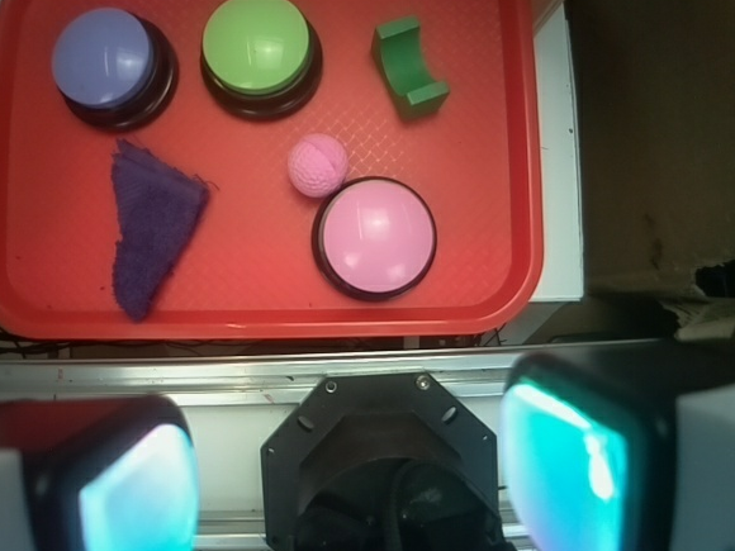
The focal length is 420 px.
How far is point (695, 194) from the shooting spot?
0.959 ft

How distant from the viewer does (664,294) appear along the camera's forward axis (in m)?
0.315

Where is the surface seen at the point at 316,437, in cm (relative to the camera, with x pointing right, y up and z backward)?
(-3.1, -9.8, -25.0)

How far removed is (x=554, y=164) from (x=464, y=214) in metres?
0.082

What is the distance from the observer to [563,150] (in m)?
0.314

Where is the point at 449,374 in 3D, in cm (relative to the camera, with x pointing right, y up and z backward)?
(5.7, -6.9, -29.2)

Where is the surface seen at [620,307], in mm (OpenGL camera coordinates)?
(194, -24, -319)

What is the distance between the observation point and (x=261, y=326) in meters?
0.278

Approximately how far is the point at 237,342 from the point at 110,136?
17.4 centimetres

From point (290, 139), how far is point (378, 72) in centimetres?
8.1

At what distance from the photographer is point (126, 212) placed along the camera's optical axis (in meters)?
0.274

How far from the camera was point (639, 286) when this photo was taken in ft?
1.040

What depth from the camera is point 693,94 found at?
284 mm

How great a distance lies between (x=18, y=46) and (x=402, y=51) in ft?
0.950

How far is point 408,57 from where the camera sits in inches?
11.32

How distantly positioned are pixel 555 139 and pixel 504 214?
0.236 ft

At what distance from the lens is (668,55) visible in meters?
0.291

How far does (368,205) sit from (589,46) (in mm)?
226
